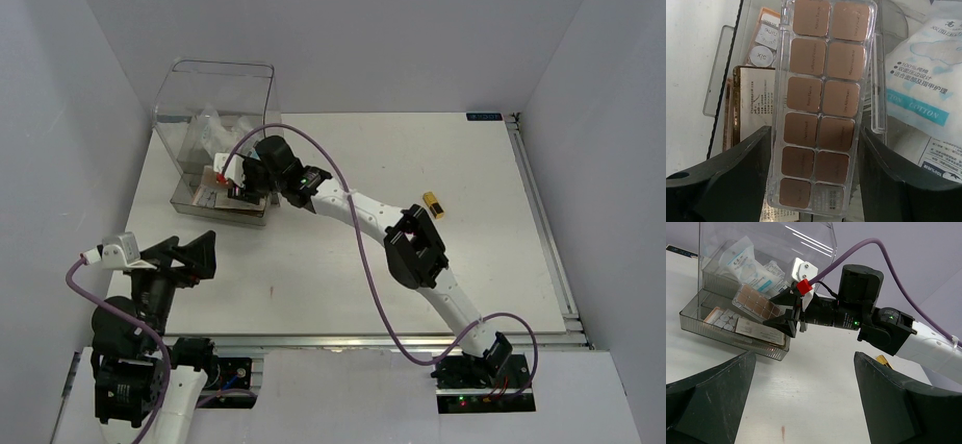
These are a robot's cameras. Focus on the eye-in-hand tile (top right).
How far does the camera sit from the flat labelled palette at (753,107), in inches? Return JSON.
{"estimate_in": 7.4}
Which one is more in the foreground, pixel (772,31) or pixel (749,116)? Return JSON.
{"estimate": "pixel (749,116)"}
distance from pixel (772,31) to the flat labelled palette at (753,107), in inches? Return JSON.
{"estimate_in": 3.0}
